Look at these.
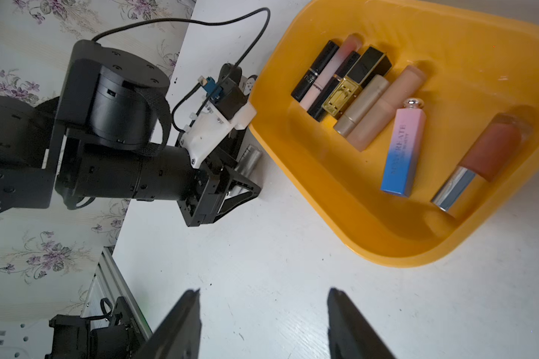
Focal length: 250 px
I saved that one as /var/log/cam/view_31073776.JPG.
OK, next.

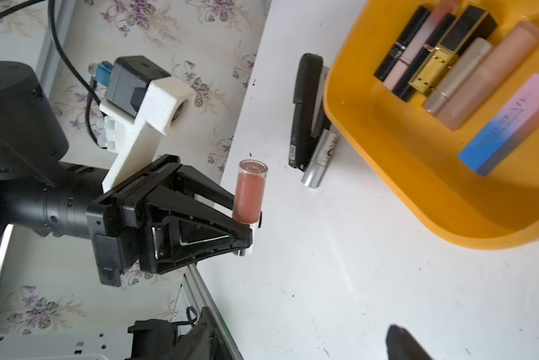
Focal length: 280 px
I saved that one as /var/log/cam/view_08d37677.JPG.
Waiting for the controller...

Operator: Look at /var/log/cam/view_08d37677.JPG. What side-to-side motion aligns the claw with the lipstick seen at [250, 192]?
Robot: 1.3 inches to the left
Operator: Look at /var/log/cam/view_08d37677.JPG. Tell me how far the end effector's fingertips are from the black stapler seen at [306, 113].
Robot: approximately 12.8 inches
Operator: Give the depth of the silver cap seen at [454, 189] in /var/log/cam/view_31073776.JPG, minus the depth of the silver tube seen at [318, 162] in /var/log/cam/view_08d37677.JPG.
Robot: -7.7 inches
